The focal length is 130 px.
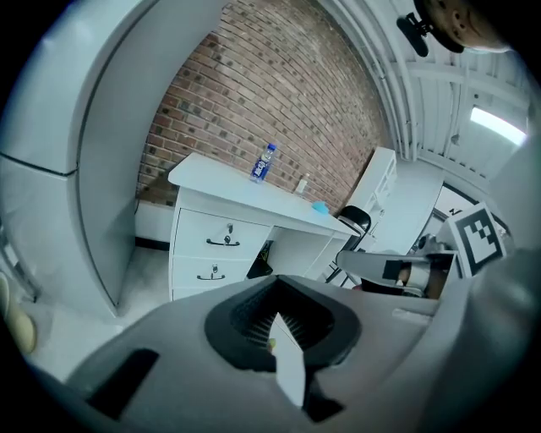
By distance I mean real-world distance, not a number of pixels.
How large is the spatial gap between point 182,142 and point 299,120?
819 mm

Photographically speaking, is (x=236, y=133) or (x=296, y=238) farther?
(x=296, y=238)

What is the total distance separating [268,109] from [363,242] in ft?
5.529

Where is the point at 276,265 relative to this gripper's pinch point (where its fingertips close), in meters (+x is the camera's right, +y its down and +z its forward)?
(0.013, 0.398, 0.980)

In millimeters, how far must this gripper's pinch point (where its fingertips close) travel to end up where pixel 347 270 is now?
80

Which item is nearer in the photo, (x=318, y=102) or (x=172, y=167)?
(x=172, y=167)

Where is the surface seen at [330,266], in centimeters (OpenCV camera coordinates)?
(72.0, 68.0, 151.2)

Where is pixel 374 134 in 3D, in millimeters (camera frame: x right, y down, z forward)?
(1399, -1120, 1351)

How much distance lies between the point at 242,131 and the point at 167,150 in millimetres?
458

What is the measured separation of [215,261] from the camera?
425 millimetres

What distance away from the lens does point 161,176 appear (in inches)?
23.59

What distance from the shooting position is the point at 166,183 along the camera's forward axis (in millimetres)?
635

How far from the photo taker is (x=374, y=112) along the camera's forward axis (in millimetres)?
1142

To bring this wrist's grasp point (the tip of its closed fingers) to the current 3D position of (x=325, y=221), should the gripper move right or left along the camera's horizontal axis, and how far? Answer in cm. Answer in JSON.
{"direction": "right", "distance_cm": 25.6}

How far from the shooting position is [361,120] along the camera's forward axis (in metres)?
1.109

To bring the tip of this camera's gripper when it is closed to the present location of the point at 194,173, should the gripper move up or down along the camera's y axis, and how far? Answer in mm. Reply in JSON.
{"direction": "up", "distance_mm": 161}

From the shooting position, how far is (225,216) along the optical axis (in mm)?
360

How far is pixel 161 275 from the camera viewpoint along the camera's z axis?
63.0 centimetres

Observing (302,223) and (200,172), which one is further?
(302,223)

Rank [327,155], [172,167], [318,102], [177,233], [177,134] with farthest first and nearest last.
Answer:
1. [327,155]
2. [318,102]
3. [172,167]
4. [177,134]
5. [177,233]

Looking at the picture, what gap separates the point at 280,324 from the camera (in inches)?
28.19

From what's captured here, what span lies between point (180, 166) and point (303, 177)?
98.9cm

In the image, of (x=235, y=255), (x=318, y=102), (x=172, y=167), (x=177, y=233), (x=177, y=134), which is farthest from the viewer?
(x=318, y=102)

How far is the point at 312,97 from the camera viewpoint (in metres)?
0.769

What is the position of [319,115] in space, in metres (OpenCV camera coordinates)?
(0.371, -0.826, 0.876)

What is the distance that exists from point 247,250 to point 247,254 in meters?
0.018

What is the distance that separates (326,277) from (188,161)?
178.0cm
